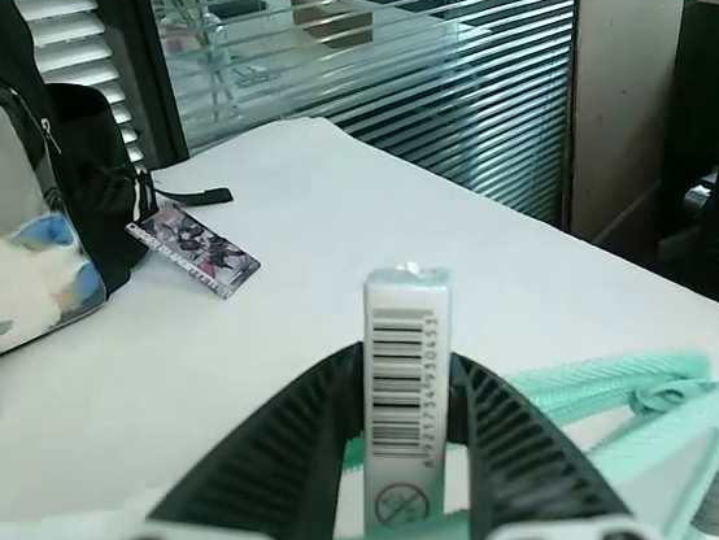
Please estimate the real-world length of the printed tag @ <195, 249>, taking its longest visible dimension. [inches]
About 3.7 inches
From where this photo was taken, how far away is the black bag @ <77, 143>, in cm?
About 41.5 centimeters
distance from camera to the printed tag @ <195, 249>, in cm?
About 47.2 centimeters
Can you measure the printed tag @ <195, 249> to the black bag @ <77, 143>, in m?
About 0.111 meters
